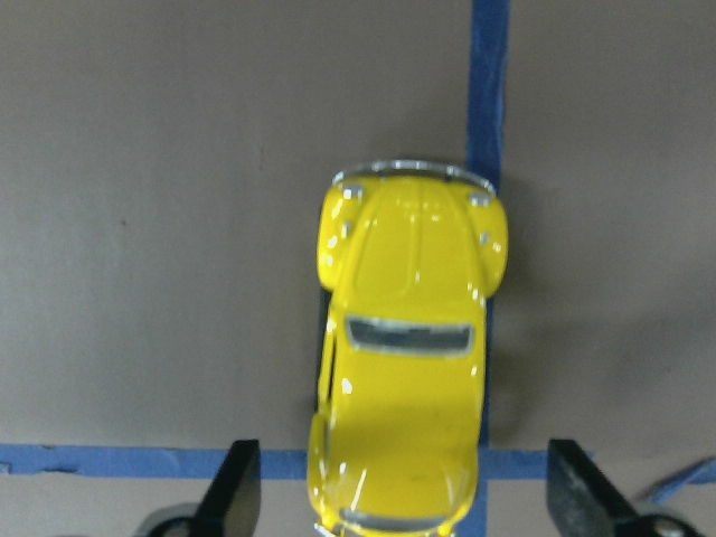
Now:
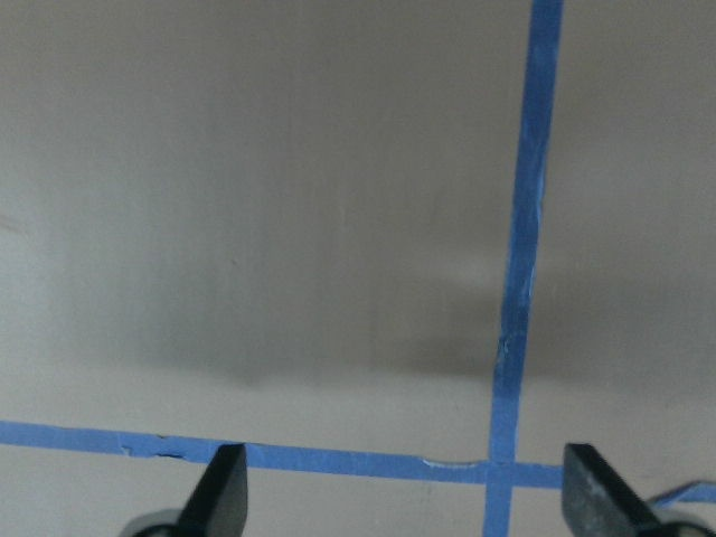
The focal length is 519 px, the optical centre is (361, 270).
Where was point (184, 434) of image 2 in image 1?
[77, 443]
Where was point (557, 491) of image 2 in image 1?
[542, 483]
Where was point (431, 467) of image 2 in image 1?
hidden
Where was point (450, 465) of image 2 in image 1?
hidden
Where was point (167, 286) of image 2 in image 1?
[40, 256]
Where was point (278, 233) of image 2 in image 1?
[176, 180]
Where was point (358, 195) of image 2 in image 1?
[275, 127]
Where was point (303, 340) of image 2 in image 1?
[218, 316]
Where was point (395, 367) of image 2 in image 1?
hidden
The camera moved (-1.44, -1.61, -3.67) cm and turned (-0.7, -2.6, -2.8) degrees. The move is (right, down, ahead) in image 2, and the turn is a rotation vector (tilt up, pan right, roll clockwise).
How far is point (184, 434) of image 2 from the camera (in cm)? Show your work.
Match in image 1: (77, 443)
Lens distortion: small
Corrected for the turn = (77, 443) rotated by (0.7, 2.6, 2.8) degrees = (100, 419)
Disparity in x = 100 - 184 = -84 px
Pixels from centre = 100 - 361 = -261 px
Depth = (focal length * move right - pixels from centre * move ahead) / disparity = (519 * (-1.44) - (-261) * (-3.67)) / (-84) = (-747.36 - 957.87) / (-84) = -1705.23 / (-84) = 20.3 cm
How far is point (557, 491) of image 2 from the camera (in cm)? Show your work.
Match in image 1: (542, 483)
Lens distortion: small
Corrected for the turn = (542, 483) rotated by (0.7, 2.6, 2.8) degrees = (557, 488)
Disparity in y = 488 - 491 = -3 px, too small to triangulate
Depth: about 19.8 cm
